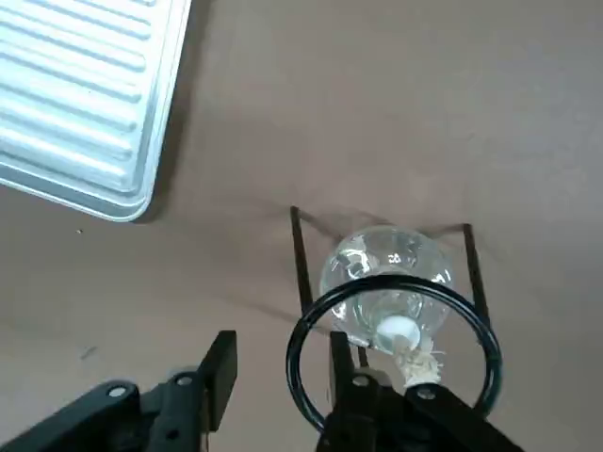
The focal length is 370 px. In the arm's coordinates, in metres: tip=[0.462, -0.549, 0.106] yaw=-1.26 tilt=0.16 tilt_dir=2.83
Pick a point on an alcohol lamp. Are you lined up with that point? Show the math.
Alcohol lamp: at (388, 252)
Spot straight below the gripper: (308, 262)
Offset right in the picture ≈ 0.050 m
Offset up in the picture ≈ 0.023 m
Picture right, in the arm's axes = (cos(yaw), sin(yaw)) = (cos(-1.26), sin(-1.26)) = (0.306, -0.952)
Picture up, in the arm's axes = (-sin(yaw), cos(yaw)) = (0.952, 0.306)
Move = offset right × picture right + offset up × picture up = 0.050 × (0.306, -0.952) + 0.023 × (0.952, 0.306) = (0.037, -0.041) m
New position = tip + move = (0.462, -0.549) + (0.037, -0.041) = (0.499, -0.590) m
Length of the move = √(0.037² + (-0.041)²) = 0.055 m
Lined up (within 0.02 m)? 0.055 ≥ 0.02, so no
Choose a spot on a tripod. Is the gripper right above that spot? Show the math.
Tripod: at (476, 273)
Spot straight below the gripper: (308, 262)
Offset right in the picture ≈ 0.113 m
Offset up in the picture ≈ -0.001 m
Picture right, in the arm's axes = (cos(yaw), sin(yaw)) = (cos(-1.26), sin(-1.26)) = (0.306, -0.952)
Picture up, in the arm's axes = (-sin(yaw), cos(yaw)) = (0.952, 0.306)
Move = offset right × picture right + offset up × picture up = 0.113 × (0.306, -0.952) + (-0.001) × (0.952, 0.306) = (0.034, -0.108) m
New position = tip + move = (0.462, -0.549) + (0.034, -0.108) = (0.496, -0.657) m
Length of the move = √(0.034² + (-0.108)²) = 0.113 m
Lined up (within 0.02 m)? 0.113 ≥ 0.02, so no
